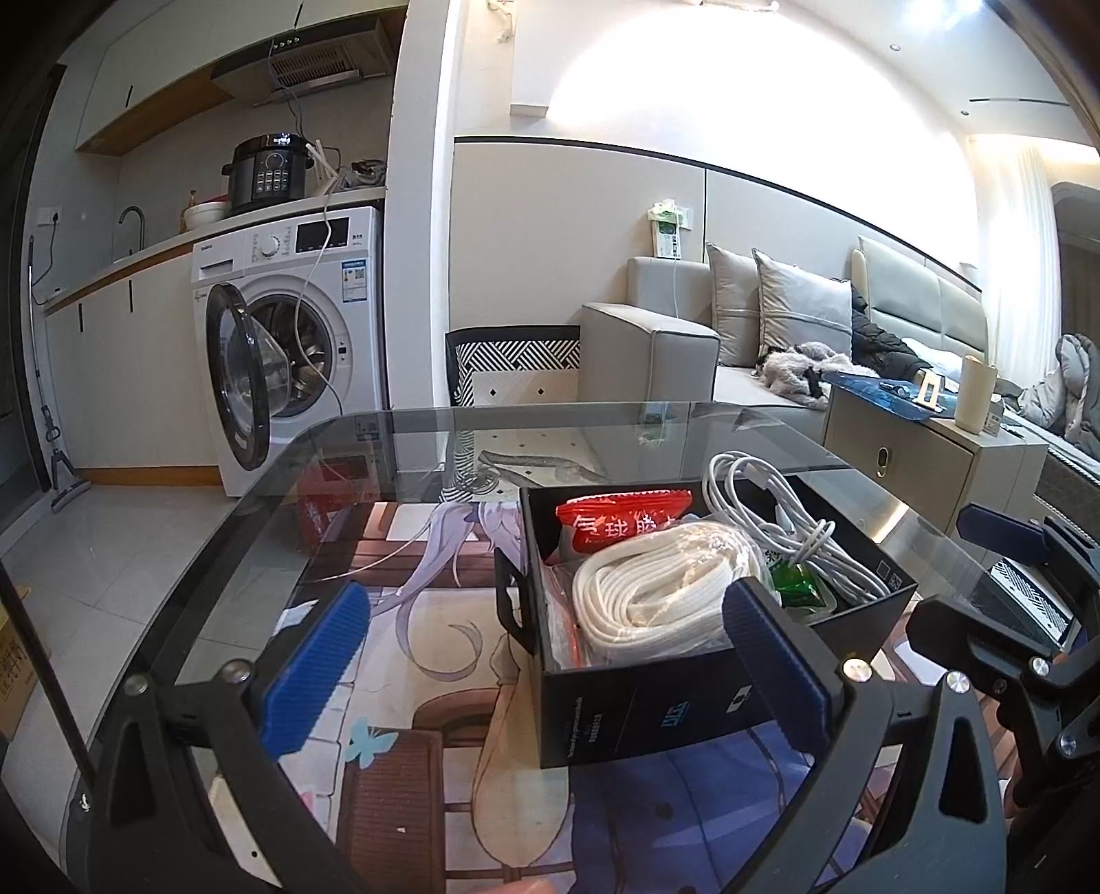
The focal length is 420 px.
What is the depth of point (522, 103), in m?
1.195
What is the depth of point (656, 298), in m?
1.485
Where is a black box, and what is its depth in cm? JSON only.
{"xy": [688, 702], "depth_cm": 13.1}
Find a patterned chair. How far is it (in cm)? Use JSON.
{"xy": [516, 365], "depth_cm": 165.2}
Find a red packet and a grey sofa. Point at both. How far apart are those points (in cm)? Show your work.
Red packet: pixel (619, 523), depth ≈ 18.7 cm
Grey sofa: pixel (688, 344), depth ≈ 91.5 cm
Gap in the image plane ≈ 41.1 cm
Depth gap = 91.5 − 18.7 = 72.8 cm
Straight-line distance = √(gap in the image plane² + depth gap²) = √(41.1² + 72.8²) = 83.6 cm
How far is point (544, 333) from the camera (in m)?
1.615
